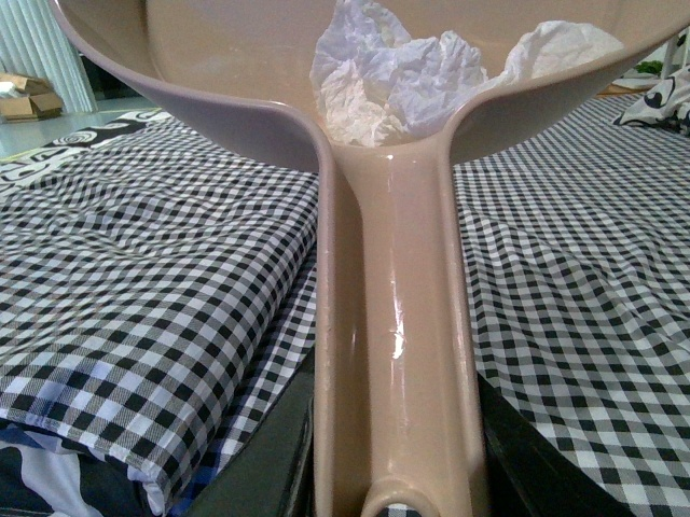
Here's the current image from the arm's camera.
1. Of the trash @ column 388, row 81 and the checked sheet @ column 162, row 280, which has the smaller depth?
The trash
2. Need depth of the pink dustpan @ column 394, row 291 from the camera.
9.6 centimeters
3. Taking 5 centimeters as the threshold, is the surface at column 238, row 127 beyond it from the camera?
Yes
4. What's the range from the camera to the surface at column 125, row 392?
27.4 centimeters
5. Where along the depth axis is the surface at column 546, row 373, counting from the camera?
35.6 centimeters
